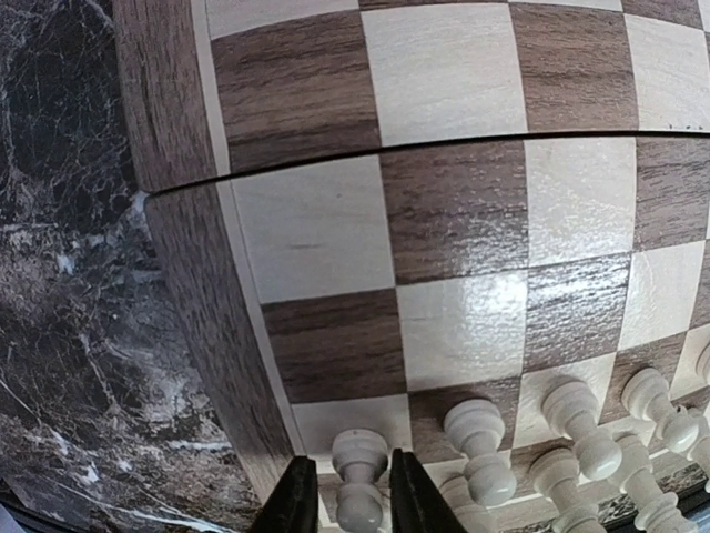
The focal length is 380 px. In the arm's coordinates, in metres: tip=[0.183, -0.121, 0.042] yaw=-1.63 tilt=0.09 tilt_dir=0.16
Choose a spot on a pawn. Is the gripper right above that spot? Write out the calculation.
Pawn: pixel (474, 426)
Where the gripper would land: (354, 469)
Offset right in the image ≈ 0.030 m
Offset up in the image ≈ 0.014 m
Image right, in the arm's axes = (cos(yaw), sin(yaw)) = (cos(-1.63), sin(-1.63)) = (-0.059, -0.998)
Image up, in the arm's axes = (-sin(yaw), cos(yaw)) = (0.998, -0.059)
Move = offset right × image right + offset up × image up = 0.030 × (-0.059, -0.998) + 0.014 × (0.998, -0.059) = (0.012, -0.031) m
New position = tip + move = (0.183, -0.121) + (0.012, -0.031) = (0.195, -0.152) m
Distance to move = √(0.012² + (-0.031)²) = 0.033 m
Lined up (within 0.02 m)? 0.033 ≥ 0.02, so no
